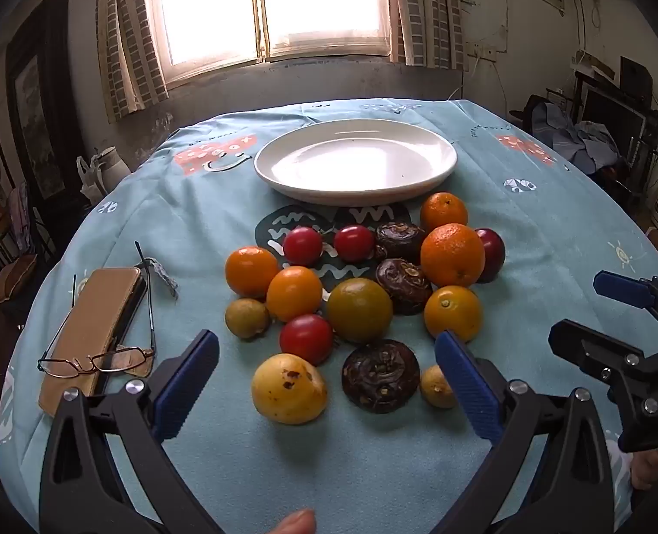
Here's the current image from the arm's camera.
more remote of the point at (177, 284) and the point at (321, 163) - The point at (321, 163).
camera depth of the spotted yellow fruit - 11 cm.
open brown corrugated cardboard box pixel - Open brown corrugated cardboard box not visible.
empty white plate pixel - (355, 161)
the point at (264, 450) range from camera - 12 cm.
